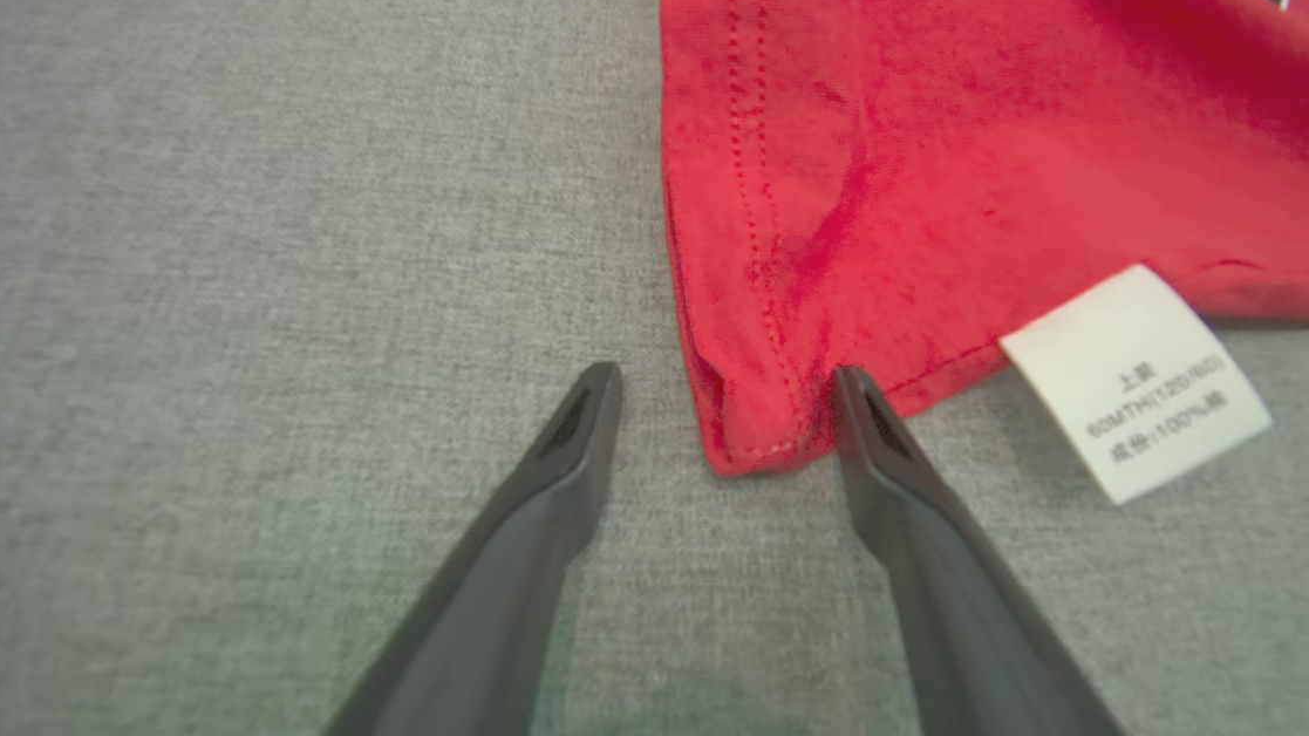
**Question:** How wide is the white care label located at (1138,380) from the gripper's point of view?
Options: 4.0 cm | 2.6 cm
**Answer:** 2.6 cm

